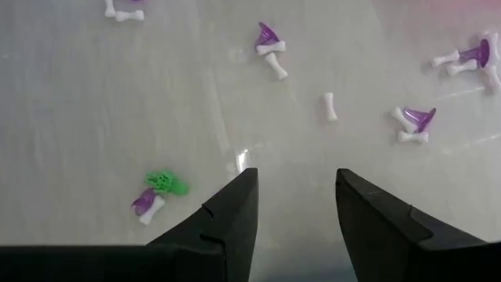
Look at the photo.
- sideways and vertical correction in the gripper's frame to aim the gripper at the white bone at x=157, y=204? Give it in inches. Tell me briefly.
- The gripper should go 4 inches left and 3 inches down.
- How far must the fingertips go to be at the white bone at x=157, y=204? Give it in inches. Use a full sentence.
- The white bone at x=157, y=204 lies roughly 7 inches from the fingertips.
